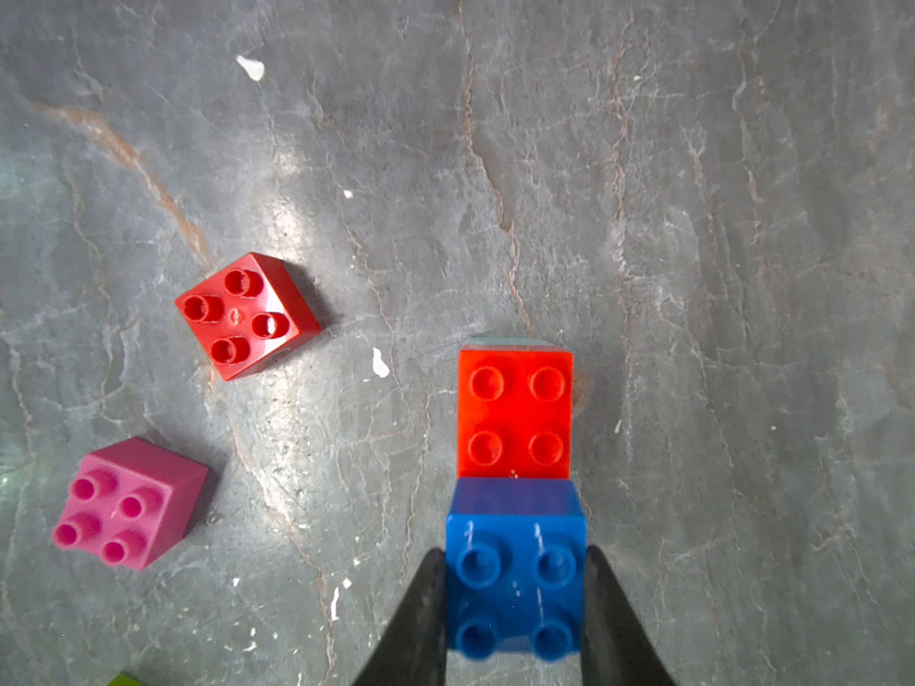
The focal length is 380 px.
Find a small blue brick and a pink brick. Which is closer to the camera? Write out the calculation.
Small blue brick: at (517, 527), depth ≈ 8.8 cm
Pink brick: at (136, 487), depth ≈ 13.8 cm
Compare the depths: 8.8 < 13.8
Answer: small blue brick
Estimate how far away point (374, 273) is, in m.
0.16
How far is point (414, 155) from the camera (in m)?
0.15
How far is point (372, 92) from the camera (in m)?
0.15
